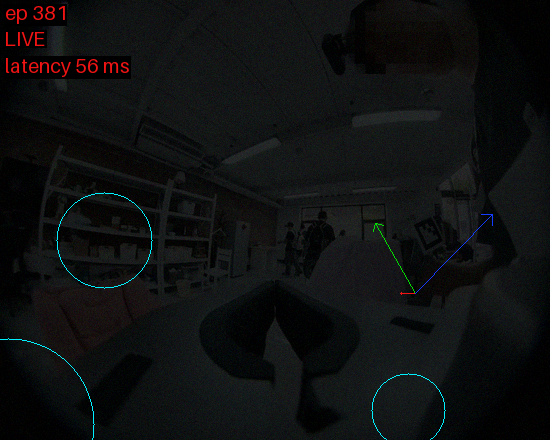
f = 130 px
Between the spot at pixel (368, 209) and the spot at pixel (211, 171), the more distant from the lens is the spot at pixel (368, 209).
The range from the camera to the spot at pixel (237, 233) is 3.60 m.
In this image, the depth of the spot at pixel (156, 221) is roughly 2.22 m.
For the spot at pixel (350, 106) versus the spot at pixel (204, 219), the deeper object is the spot at pixel (204, 219).
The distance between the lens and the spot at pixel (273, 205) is 5.81 m.
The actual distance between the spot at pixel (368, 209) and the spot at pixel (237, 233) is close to 5.20 m.
